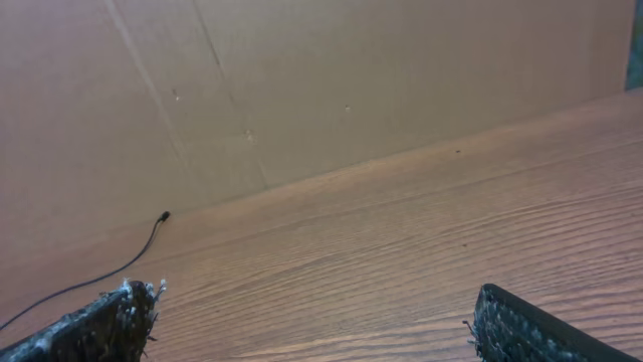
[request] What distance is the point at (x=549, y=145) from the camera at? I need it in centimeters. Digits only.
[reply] 47.7
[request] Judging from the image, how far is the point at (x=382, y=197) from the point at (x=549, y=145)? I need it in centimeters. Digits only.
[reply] 25.7
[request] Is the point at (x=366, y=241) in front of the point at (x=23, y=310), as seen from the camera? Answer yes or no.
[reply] Yes
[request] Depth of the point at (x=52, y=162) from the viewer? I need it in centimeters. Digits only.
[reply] 65.4
